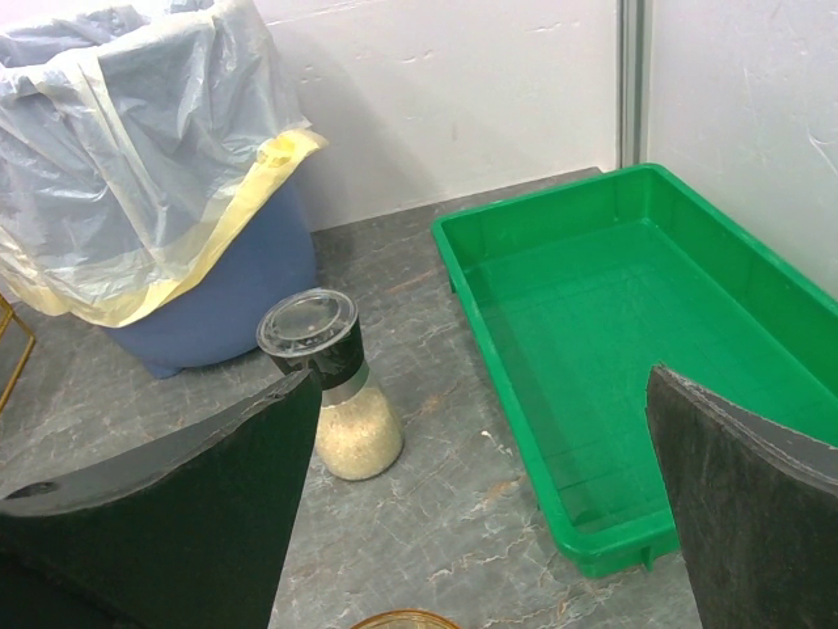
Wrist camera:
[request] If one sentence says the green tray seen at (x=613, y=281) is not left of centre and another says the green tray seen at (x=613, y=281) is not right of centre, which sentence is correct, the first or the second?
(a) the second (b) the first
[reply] b
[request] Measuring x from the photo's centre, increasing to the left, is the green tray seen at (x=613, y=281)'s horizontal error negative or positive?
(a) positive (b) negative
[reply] b
